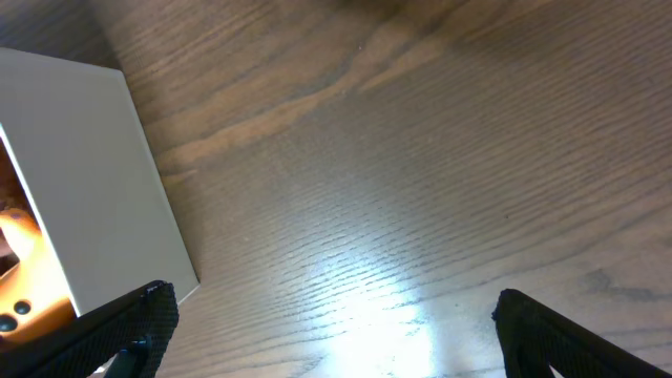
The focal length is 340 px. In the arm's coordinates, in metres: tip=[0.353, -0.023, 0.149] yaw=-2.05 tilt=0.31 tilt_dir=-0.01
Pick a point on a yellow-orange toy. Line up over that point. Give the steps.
Yellow-orange toy: pixel (36, 308)
Where the gripper would land: (365, 201)
Offset right in the picture ≈ -0.226 m
Offset up in the picture ≈ -0.071 m
Picture right, in the arm's axes = (cos(yaw), sin(yaw)) = (cos(-2.05), sin(-2.05)) = (-0.461, -0.887)
Picture up, in the arm's axes = (-sin(yaw), cos(yaw)) = (0.887, -0.461)
Move = offset right · picture right + offset up · picture up = -0.226 · (-0.461, -0.887) + (-0.071) · (0.887, -0.461) = (0.041, 0.233) m
Target = tip + move = (0.353, -0.023) + (0.041, 0.233) = (0.394, 0.210) m
Length of the move = √(0.041² + 0.233²) = 0.237 m
Lined up before moving (within 0.02 m)? 0.237 ≥ 0.02, so no
